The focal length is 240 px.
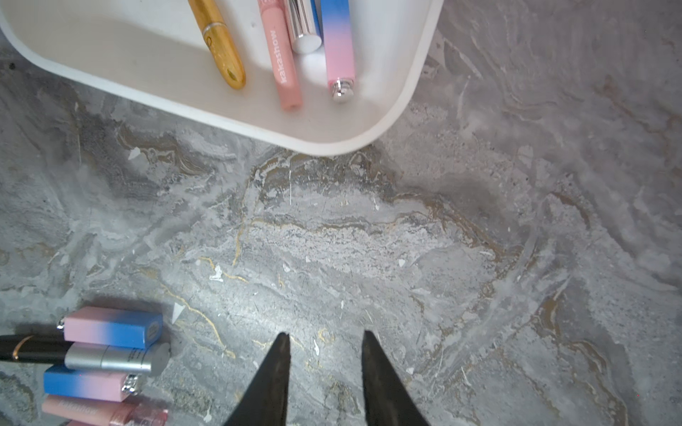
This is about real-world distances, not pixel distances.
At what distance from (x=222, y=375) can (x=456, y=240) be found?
23.0 cm

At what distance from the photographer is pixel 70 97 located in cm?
20.3

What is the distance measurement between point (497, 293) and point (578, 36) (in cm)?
19.1

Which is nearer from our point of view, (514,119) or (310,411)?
(514,119)

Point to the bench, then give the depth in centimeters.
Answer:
[368, 239], 19.7 centimeters

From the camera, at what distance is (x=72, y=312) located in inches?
8.01

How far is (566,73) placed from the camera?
18.0cm

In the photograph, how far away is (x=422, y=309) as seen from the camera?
0.20 metres

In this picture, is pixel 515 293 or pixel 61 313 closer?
pixel 515 293

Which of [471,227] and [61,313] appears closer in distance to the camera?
[471,227]

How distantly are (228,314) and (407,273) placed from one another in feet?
0.52

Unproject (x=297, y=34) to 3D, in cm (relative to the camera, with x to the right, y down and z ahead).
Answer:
(-2.1, -11.6, 16.9)

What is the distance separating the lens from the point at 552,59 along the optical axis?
0.18 metres

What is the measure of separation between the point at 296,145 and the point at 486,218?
162 mm

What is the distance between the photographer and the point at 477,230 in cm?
19.1

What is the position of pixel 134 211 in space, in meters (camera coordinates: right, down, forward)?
(-0.167, 0.001, 0.207)

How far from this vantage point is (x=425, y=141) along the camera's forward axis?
0.621ft

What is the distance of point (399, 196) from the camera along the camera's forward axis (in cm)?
19.3
